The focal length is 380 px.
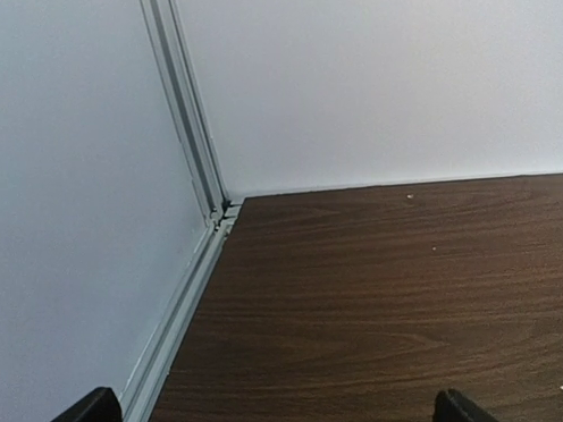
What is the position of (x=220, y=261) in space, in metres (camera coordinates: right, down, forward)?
(-0.061, 0.051, 0.379)

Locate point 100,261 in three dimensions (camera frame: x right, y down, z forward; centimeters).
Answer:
(-14.8, 4.1, 28.6)

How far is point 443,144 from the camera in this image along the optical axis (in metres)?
0.437

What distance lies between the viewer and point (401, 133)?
441 mm

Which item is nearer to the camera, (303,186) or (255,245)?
(255,245)

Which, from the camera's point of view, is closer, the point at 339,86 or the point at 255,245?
the point at 255,245

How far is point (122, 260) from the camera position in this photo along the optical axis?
1.035 feet

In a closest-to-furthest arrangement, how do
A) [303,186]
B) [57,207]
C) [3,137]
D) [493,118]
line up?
[3,137], [57,207], [493,118], [303,186]

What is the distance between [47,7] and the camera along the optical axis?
232 mm

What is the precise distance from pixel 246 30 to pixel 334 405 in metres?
0.395

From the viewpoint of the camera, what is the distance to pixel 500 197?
38.0cm

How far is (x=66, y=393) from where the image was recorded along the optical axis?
21.6 cm

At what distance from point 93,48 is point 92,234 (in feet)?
0.551

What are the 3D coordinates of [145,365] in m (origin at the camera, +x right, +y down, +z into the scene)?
(-0.108, 0.124, 0.274)

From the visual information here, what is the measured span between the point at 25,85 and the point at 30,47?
32 millimetres

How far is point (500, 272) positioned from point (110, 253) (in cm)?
33.1

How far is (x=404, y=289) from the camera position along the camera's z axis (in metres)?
0.295

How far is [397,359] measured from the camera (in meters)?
0.239

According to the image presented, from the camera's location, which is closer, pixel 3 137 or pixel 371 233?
pixel 3 137

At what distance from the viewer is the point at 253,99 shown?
453 mm

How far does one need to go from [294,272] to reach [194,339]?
10.8 centimetres

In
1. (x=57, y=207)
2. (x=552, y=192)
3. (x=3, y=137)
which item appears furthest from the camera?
(x=552, y=192)

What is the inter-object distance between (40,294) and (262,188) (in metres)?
0.338
